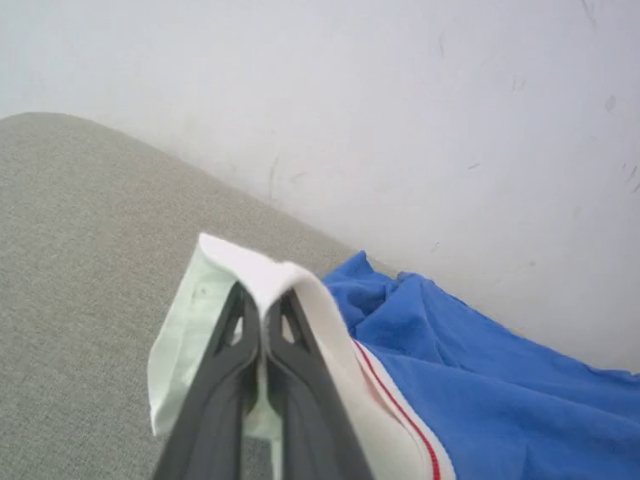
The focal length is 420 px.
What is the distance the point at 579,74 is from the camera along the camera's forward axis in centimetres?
48.1

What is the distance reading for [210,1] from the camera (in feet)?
1.656

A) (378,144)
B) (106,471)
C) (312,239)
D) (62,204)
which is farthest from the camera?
(378,144)

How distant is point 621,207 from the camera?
548 millimetres

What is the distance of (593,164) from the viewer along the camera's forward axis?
1.733 feet

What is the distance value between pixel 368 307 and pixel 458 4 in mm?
348

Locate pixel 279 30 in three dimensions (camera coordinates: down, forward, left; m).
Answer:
(-0.261, 0.510, 0.051)

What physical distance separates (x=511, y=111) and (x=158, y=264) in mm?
437

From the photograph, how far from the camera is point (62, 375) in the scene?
0.773 feet

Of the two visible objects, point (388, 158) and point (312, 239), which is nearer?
point (312, 239)

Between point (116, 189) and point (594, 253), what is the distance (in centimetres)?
59.9

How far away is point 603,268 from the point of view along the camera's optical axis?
596 mm

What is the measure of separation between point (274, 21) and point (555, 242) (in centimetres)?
46.7

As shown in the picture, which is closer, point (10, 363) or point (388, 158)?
point (10, 363)

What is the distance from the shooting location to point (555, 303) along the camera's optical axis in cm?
64.0

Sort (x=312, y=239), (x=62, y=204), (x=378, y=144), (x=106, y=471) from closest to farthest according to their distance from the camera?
(x=106, y=471), (x=62, y=204), (x=312, y=239), (x=378, y=144)

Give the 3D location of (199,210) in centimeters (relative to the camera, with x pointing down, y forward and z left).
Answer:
(-3.1, 42.0, 12.4)

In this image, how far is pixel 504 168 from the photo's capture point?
0.551 metres

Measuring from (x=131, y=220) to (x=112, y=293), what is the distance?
0.298 ft

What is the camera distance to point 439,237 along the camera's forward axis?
2.031ft

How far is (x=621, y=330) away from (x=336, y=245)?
0.463 meters

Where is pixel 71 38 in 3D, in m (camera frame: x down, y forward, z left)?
(-0.294, 0.561, 0.361)

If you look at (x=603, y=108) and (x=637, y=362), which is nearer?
(x=603, y=108)
